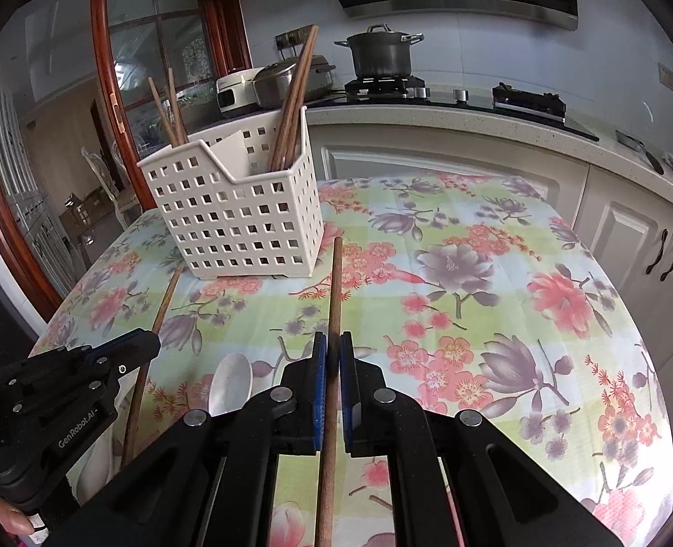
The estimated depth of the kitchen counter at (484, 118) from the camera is 41.5cm.
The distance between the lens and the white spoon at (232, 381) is 16.6cm.
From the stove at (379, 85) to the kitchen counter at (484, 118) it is 41.6cm.
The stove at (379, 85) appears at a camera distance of 69.1cm.
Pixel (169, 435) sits 5.5cm from the camera.
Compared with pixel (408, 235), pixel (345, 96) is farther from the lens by 53.6cm.
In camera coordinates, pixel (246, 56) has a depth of 116.7cm.
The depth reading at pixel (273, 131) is 23.9cm.
